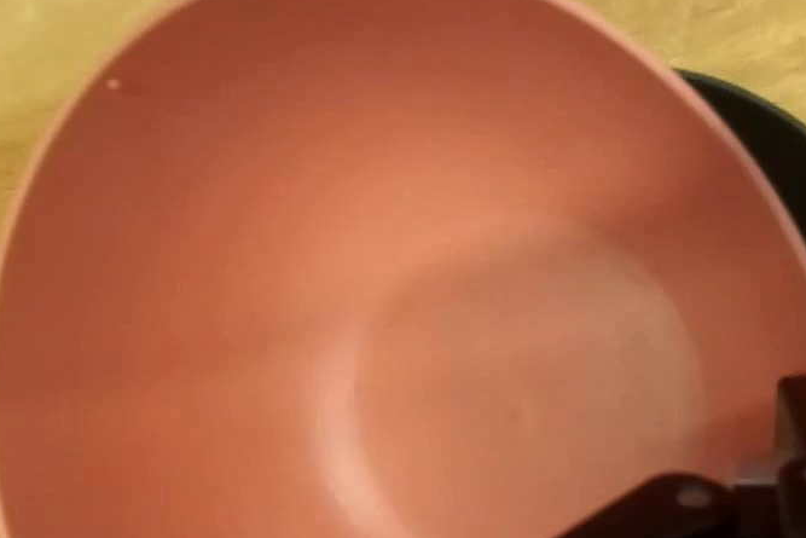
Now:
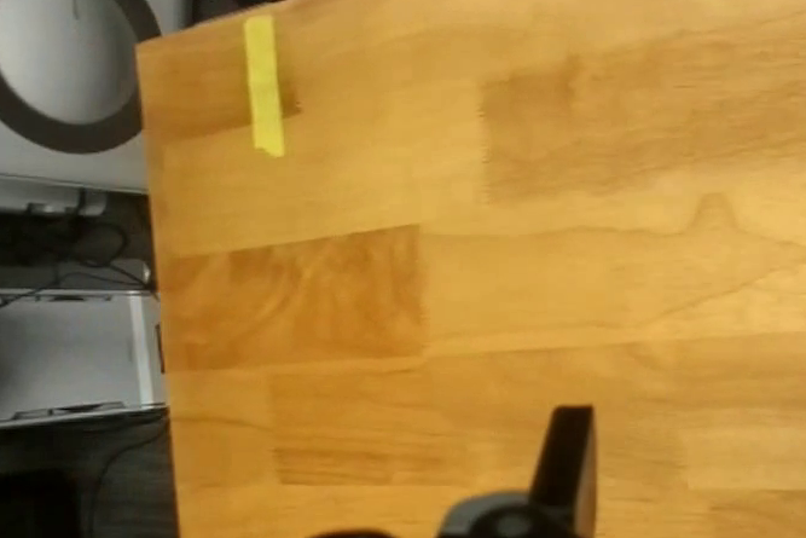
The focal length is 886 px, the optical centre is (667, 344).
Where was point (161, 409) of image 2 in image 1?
out of view
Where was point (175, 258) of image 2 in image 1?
out of view
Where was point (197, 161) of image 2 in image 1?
out of view
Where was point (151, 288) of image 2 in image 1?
out of view
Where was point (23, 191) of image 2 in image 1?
out of view
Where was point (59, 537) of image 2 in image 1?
out of view
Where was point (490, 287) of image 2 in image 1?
out of view
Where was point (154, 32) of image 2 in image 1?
out of view
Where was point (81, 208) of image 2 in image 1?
out of view
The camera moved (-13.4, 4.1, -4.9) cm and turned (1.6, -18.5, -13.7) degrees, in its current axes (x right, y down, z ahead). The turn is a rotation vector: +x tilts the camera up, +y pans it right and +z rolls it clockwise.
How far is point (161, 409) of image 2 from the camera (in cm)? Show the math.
Match in image 1: out of view, so can't triangulate
Estimated depth ≈ 177.6 cm
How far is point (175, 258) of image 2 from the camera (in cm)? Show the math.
Match in image 1: out of view, so can't triangulate
Estimated depth ≈ 60.4 cm
